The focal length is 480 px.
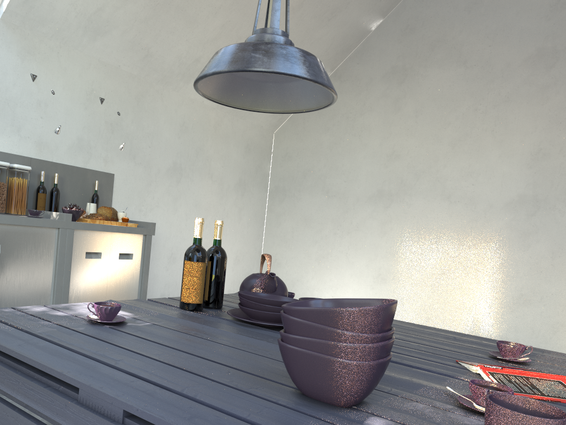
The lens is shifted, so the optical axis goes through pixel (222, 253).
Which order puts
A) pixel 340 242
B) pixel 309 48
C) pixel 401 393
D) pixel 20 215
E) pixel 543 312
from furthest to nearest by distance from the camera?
1. pixel 340 242
2. pixel 309 48
3. pixel 543 312
4. pixel 20 215
5. pixel 401 393

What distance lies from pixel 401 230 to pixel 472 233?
0.67 meters

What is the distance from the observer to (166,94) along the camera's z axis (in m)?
4.52

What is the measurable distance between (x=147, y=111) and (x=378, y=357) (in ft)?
12.8

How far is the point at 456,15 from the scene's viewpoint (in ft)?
15.5

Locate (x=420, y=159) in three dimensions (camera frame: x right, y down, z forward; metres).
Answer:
(2.01, -0.95, 4.90)

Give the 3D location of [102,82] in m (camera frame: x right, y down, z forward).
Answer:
(-0.97, -1.40, 3.96)

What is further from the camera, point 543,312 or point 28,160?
point 543,312

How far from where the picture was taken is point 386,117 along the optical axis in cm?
513

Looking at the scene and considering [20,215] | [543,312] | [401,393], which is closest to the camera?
[401,393]

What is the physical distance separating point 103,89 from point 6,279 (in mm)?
1856

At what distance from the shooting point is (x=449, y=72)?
4750 millimetres

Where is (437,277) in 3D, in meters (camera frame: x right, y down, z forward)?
(2.11, 0.23, 4.78)

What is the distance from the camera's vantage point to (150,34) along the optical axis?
12.9 feet

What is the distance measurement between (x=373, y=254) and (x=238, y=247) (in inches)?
59.7

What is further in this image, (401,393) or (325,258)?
(325,258)

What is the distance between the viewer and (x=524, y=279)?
14.2ft

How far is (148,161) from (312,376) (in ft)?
12.4

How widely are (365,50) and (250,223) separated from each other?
230 cm

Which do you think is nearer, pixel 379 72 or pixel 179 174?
pixel 179 174

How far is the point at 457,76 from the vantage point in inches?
185

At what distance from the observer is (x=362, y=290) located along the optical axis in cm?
525

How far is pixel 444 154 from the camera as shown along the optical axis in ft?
15.6
